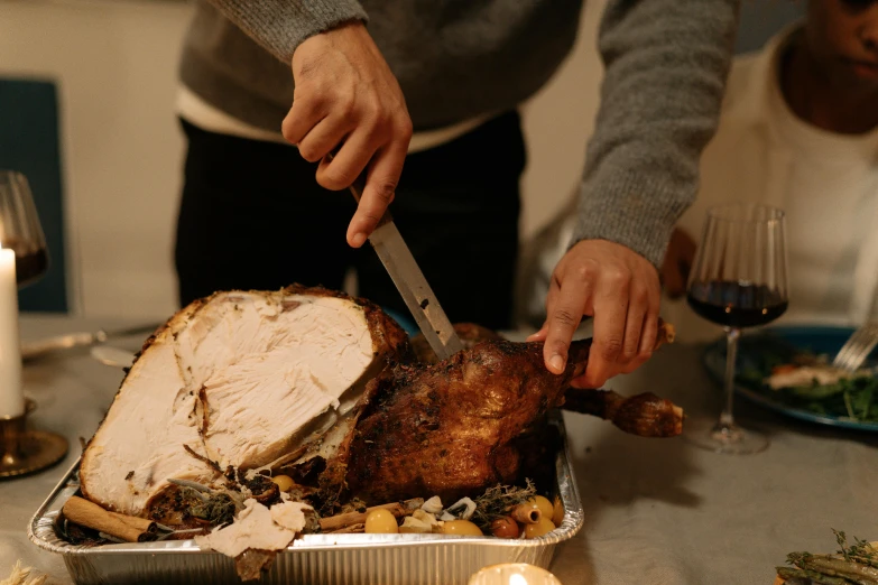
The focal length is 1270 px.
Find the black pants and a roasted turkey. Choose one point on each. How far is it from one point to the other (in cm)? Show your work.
Black pants: pixel (310, 221), depth ≈ 130.9 cm
Roasted turkey: pixel (331, 404), depth ≈ 93.7 cm
Gap in the image plane ≈ 16.5 cm
Depth gap = 130.9 - 93.7 = 37.2 cm
Straight-line distance = √(gap in the image plane² + depth gap²) = √(16.5² + 37.2²) = 40.7 cm
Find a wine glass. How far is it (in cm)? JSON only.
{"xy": [738, 297], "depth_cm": 106.1}
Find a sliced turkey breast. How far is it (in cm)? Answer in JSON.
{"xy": [234, 390], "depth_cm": 95.0}
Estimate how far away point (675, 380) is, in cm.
122.6
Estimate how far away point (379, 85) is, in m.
0.912
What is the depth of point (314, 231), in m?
1.318
